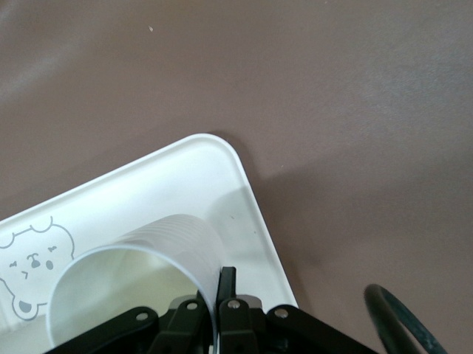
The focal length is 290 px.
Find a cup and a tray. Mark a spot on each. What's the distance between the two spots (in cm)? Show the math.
Cup: at (168, 259), depth: about 11.7 cm
Tray: at (194, 176), depth: about 24.7 cm
Offset in the image plane: about 3.6 cm
Depth offset = 24.7 - 11.7 = 13.0 cm
Straight-line distance = sqrt(offset in the image plane^2 + depth offset^2) = sqrt(3.6^2 + 13.0^2) = 13.5 cm
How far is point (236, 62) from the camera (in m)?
0.236
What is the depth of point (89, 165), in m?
0.270
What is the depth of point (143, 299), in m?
0.172
